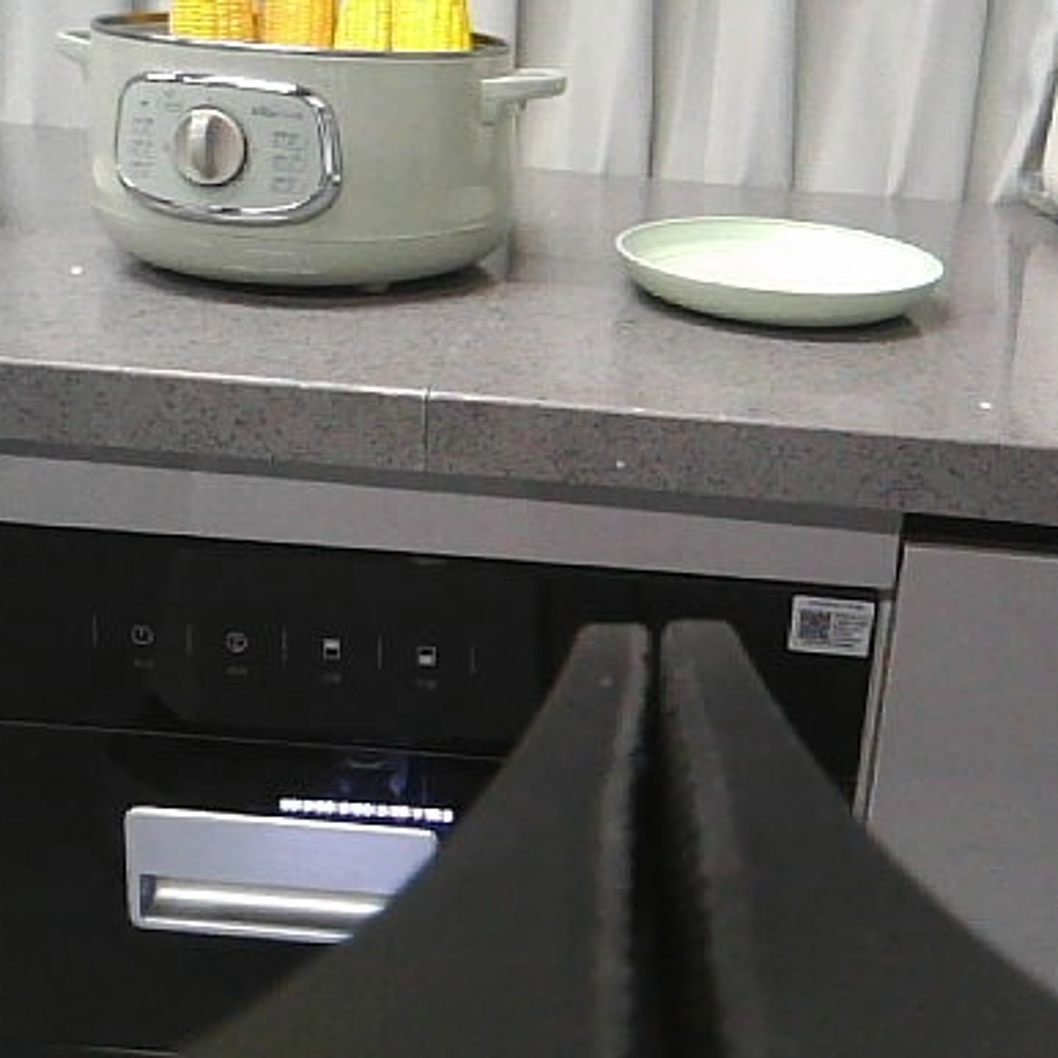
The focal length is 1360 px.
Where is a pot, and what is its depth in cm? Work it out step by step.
Location: (280, 165)
Endpoints: (90, 140), (511, 168)
Apparent size = √((511 − 90)² + (168 − 140)²) = 422 px
Real size ≈ 23.2 cm
Distance from the camera = focal length × real size / apparent size = 1360 × 23.2 / 422 = 74.8 cm
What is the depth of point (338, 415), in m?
0.63
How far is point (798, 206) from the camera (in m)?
1.16
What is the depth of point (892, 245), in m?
0.88
